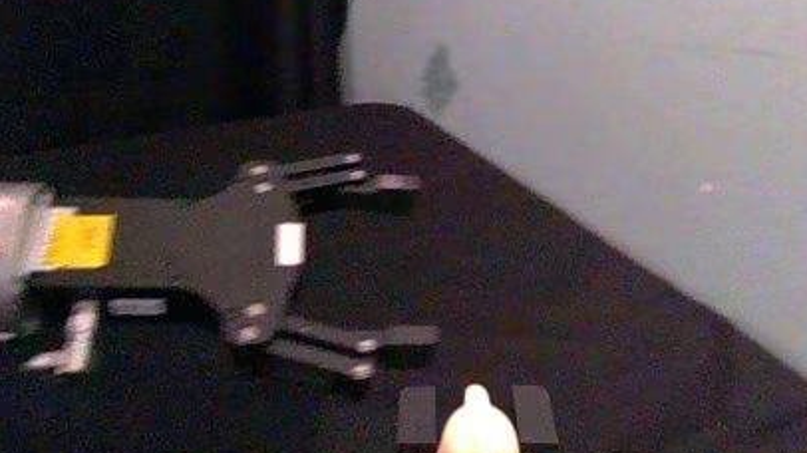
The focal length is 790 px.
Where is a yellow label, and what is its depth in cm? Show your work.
Position in the image: (80, 241)
Edges: (50, 241), (112, 241)
Apparent size = 112 - 50 = 62 px
True size ~ 2.2 cm
Depth = focal length * true size / apparent size = 790 * 2.2 / 62 = 28.0 cm
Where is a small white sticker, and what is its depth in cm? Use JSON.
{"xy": [289, 233], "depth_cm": 30.5}
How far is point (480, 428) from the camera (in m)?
0.141
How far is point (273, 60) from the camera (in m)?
0.919
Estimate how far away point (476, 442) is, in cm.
14.0
